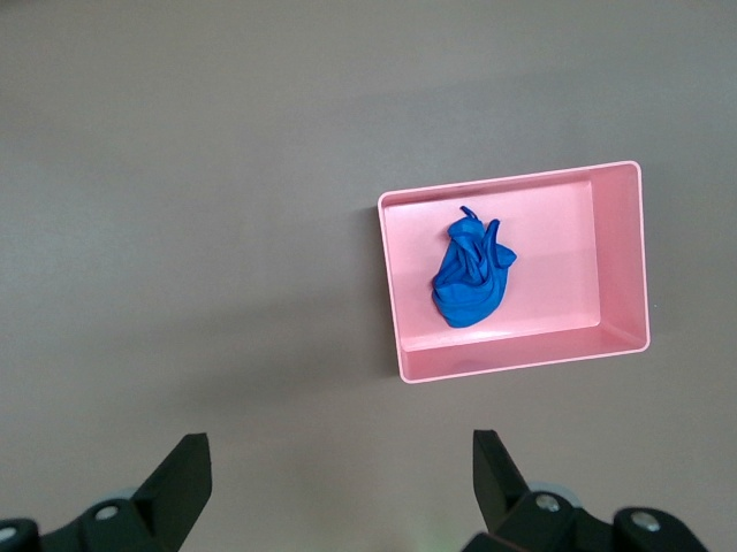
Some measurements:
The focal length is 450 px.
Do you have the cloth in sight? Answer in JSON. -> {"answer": true}
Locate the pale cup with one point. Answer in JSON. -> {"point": null}
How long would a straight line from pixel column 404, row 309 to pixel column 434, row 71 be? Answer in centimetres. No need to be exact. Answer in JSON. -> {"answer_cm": 33}
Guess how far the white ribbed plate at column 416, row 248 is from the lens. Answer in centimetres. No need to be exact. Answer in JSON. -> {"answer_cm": null}
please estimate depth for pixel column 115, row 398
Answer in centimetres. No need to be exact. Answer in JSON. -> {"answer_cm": 66}
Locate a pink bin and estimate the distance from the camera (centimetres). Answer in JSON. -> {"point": [518, 355], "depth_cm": 59}
